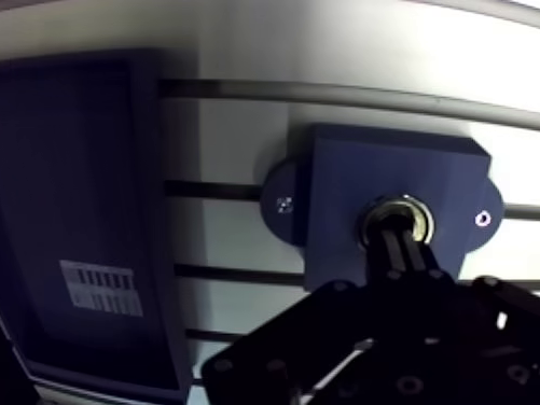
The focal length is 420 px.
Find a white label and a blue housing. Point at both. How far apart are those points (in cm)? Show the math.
White label: at (102, 290), depth ≈ 21.6 cm
Blue housing: at (342, 183), depth ≈ 17.1 cm
Difference in the image plane ≈ 14.9 cm
Depth difference = 21.6 - 17.1 = 4.5 cm
Total distance = √(difference in the image plane² + depth difference²) = √(14.9² + 4.5²) = 15.6 cm
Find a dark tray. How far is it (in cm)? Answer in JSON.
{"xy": [73, 194], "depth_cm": 18.7}
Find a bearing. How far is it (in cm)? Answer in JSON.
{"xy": [406, 206], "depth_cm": 17.2}
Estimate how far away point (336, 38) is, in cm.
16.3
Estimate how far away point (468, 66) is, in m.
0.168
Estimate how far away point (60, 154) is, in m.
0.177
